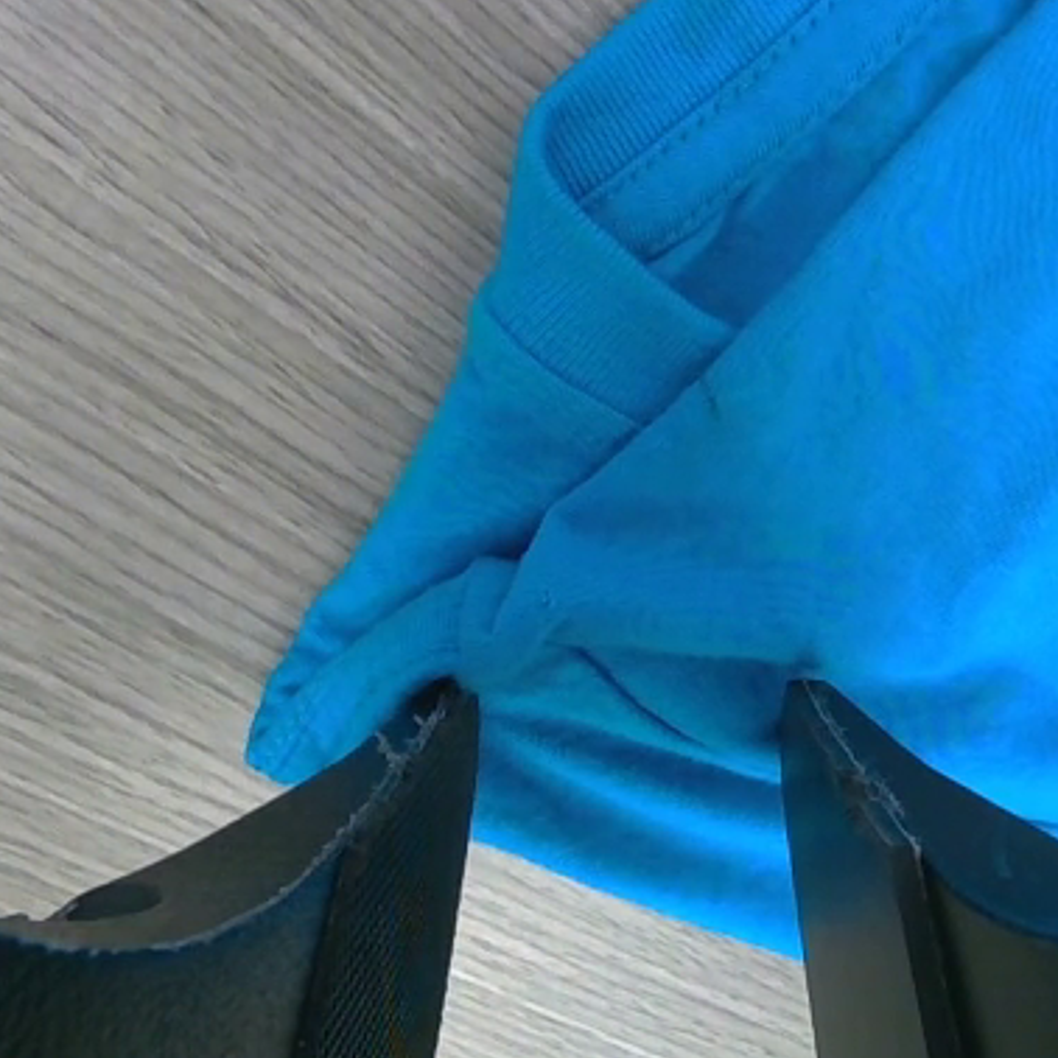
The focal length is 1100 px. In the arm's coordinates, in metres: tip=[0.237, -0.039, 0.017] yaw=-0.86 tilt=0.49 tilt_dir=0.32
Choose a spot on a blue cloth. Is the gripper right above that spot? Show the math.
Blue cloth: at (1014, 312)
Going straight down, the gripper lands at: (635, 703)
Error right in the image ≈ 0.048 m
Error up in the image ≈ 0.051 m
Image right, in the arm's axes = (cos(yaw), sin(yaw)) = (cos(-0.86), sin(-0.86)) = (0.652, -0.758)
Image up, in the arm's axes = (-sin(yaw), cos(yaw)) = (0.758, 0.652)
Move = error right * image right + error up * image up = 0.048 * (0.652, -0.758) + 0.051 * (0.758, 0.652) = (0.070, -0.003) m
Goal = tip + move = (0.237, -0.039) + (0.070, -0.003) = (0.307, -0.042) m
Distance to move = sqrt(0.070^2 + (-0.003)^2) = 0.070 m
Lined up (within 0.02 m)? 0.070 >= 0.02, so no
